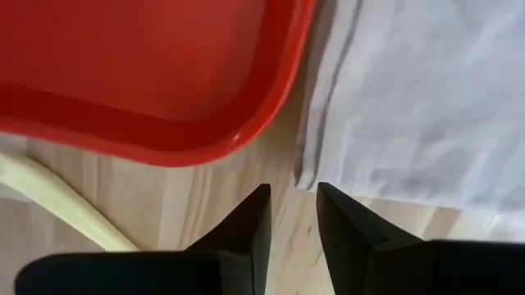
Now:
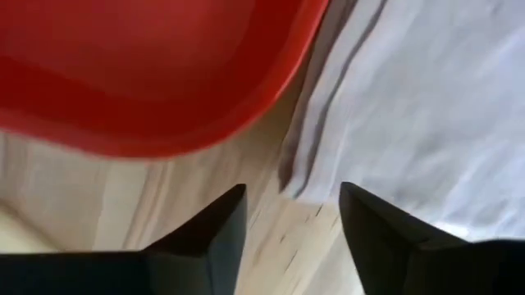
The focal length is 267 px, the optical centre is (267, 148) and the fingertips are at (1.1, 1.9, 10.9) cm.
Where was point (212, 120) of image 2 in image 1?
[233, 131]
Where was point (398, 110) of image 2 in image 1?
[392, 106]
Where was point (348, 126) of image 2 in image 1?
[347, 125]
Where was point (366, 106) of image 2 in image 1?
[361, 105]
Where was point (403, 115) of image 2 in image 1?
[398, 110]
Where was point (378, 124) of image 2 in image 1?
[376, 121]
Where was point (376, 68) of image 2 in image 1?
[364, 71]
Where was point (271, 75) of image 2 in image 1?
[272, 92]
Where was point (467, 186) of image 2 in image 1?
[481, 172]
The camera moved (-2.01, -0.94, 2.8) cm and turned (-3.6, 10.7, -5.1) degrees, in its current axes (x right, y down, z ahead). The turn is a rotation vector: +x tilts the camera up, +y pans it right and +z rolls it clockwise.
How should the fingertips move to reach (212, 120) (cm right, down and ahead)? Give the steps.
Match in image 1: (233, 131)
Lens distortion: small
Without the rotation = (233, 131) rotated by (3.6, -10.7, 5.1) degrees = (183, 108)
Parallax in x = 183 - 212 = -29 px
Pixels from centre = 183 - 267 = -84 px
Depth = (focal length * move right - pixels from centre * move ahead) / parallax = (267 * (-2.01) - (-84) * 2.8) / (-29) = (-536.67 - (-235.2)) / (-29) = -301.47 / (-29) = 10.4 cm
Right of the camera = (x - centre x) * depth / focal length = (212 - 267) * 10.4 / 267 = -2.1 cm
Down from the camera = (y - centre y) * depth / focal length = (120 - 148) * 10.4 / 267 = -1.1 cm
From the fingertips = (right, down, depth) - fingertips = (-2.1, -1.1, 10.4) - (1.1, 1.9, 10.9) = (-3.2, -3.0, -0.5) cm
Is that point where the fingertips would close? no
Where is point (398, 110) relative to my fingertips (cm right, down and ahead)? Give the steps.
Match in image 1: (392, 106)
Lens distortion: small
Without the rotation = (392, 106) rotated by (3.6, -10.7, 5.1) degrees = (340, 101)
Parallax in x = 340 - 398 = -58 px
Pixels from centre = 340 - 267 = 73 px
Depth = (focal length * move right - pixels from centre * move ahead) / parallax = (267 * (-2.01) - 73 * 2.8) / (-58) = (-536.67 - 204.4) / (-58) = -741.07 / (-58) = 12.8 cm
Right of the camera = (x - centre x) * depth / focal length = (398 - 267) * 12.8 / 267 = 6.3 cm
Down from the camera = (y - centre y) * depth / focal length = (110 - 148) * 12.8 / 267 = -1.8 cm
From the fingertips = (right, down, depth) - fingertips = (6.3, -1.8, 12.8) - (1.1, 1.9, 10.9) = (5.2, -3.7, 1.9) cm
Is that point where the fingertips would close? no
